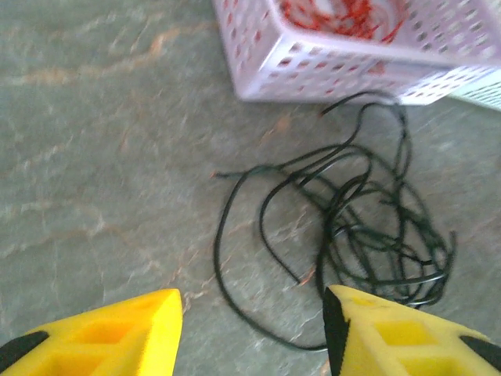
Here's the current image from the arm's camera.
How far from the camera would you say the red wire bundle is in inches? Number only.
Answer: 12.9
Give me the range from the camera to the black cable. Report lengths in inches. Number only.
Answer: 10.3
